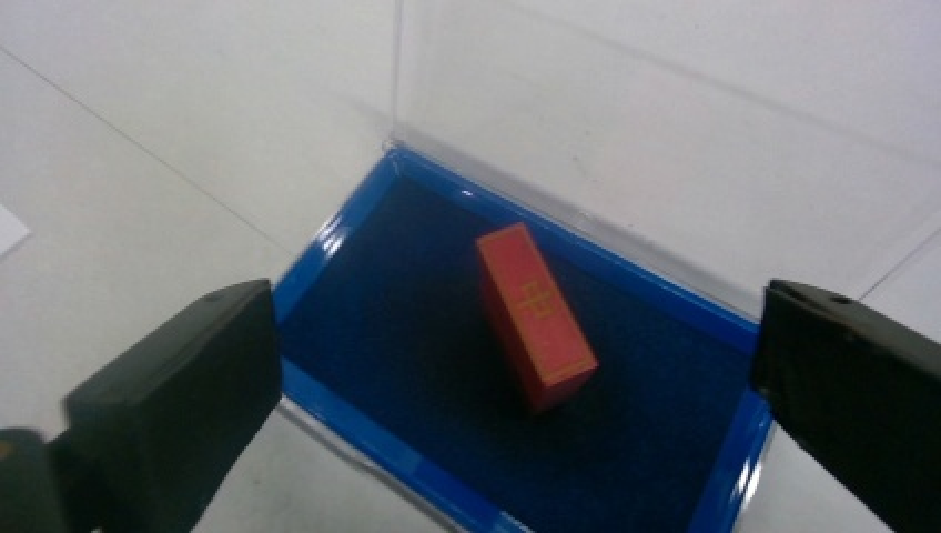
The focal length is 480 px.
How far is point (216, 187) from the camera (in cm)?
17.9
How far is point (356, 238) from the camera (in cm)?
14.8
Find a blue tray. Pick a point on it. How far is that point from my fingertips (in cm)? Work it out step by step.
Where the fingertips would meet: at (507, 294), depth ≈ 11.2 cm
Blue tray: at (631, 460), depth ≈ 11.8 cm
Ahead = object depth - fingertip depth = 11.8 - 11.2 = 0.6 cm
Right of the fingertips ≈ 3.1 cm
Down from the fingertips ≈ 4.1 cm
Distance = sqrt(ahead^2 + right^2 + down^2) = sqrt(0.6^2 + 3.1^2 + 4.1^2) = 5.2 cm
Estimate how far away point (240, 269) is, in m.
0.164
